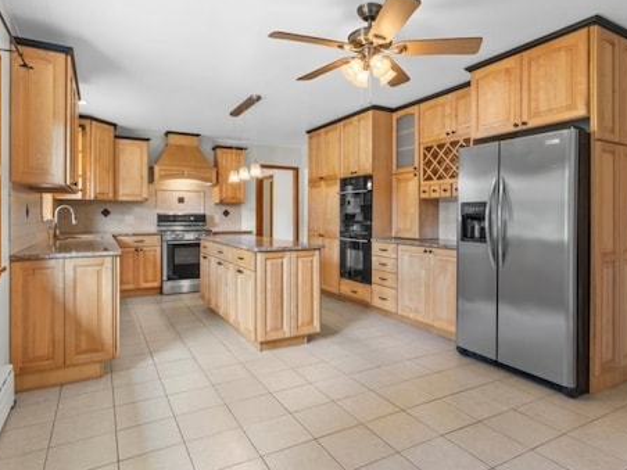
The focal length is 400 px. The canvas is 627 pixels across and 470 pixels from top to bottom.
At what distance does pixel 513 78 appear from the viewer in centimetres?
305

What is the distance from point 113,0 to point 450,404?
324 cm

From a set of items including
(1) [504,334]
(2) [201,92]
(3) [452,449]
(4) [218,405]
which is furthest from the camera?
(2) [201,92]

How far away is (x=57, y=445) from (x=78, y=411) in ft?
1.24

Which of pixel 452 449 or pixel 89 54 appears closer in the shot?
pixel 452 449

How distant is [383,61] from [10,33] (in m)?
2.25

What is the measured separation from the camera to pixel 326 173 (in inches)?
223

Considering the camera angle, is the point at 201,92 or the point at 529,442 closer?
the point at 529,442

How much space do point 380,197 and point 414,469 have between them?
3296 mm

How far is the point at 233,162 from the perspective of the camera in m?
6.46

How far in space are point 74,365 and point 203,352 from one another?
3.18 ft

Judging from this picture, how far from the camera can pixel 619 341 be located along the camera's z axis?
2877mm

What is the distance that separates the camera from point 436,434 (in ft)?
7.34

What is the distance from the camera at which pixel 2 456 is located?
2007mm

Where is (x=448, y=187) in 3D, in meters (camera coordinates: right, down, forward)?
(1.40, -0.50, 4.12)

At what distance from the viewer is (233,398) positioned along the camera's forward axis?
265 cm

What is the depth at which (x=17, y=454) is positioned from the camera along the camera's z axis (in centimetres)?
204

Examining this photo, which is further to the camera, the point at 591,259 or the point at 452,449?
the point at 591,259

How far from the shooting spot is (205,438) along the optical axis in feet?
7.19

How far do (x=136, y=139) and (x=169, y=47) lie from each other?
311cm

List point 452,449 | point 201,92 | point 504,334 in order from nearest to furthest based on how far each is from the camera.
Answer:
point 452,449, point 504,334, point 201,92

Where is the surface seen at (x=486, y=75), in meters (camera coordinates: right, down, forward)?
(1.44, -1.34, 3.26)

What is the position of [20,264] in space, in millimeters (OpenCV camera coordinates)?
(-1948, 185, 2669)
